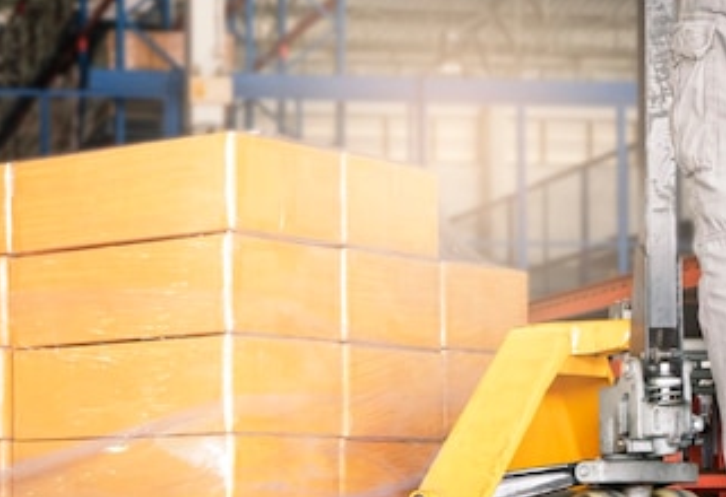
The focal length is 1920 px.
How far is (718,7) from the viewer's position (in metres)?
2.78

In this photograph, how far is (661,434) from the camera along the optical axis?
3292mm

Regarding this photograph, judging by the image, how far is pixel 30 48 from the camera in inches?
722

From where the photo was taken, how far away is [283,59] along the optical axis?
16344 mm

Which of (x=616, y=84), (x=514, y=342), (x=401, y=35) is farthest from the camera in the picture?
(x=401, y=35)

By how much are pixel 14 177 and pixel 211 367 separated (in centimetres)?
71

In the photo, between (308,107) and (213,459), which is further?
(308,107)

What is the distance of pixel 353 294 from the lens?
407 centimetres

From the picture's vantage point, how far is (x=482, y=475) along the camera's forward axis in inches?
137

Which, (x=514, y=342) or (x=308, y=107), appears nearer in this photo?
(x=514, y=342)

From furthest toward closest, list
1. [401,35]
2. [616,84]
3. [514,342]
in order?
1. [401,35]
2. [616,84]
3. [514,342]

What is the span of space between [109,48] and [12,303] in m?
10.6

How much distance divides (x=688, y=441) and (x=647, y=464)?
0.12 meters

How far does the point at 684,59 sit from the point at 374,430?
151 cm

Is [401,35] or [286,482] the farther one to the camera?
[401,35]

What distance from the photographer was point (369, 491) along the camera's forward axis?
407 centimetres

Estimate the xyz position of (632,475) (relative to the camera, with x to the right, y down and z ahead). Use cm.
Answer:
(47, 40, 338)

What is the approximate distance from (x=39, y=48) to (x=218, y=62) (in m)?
6.44

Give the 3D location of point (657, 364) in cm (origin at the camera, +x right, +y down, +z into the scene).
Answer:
(50, 20, 325)

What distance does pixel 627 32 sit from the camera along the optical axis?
32.0 metres

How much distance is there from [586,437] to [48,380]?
114 cm

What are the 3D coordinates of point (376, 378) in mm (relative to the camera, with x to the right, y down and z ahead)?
(29, 278, 4117)

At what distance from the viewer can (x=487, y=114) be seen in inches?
1218
